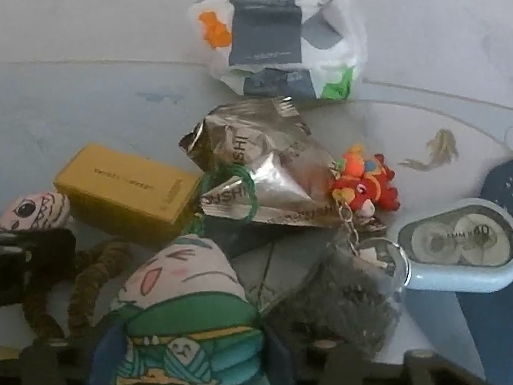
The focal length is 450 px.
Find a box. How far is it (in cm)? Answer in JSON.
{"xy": [142, 200], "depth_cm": 20.4}
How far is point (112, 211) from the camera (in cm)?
21.1
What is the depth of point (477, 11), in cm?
34.4
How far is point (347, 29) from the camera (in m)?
0.23
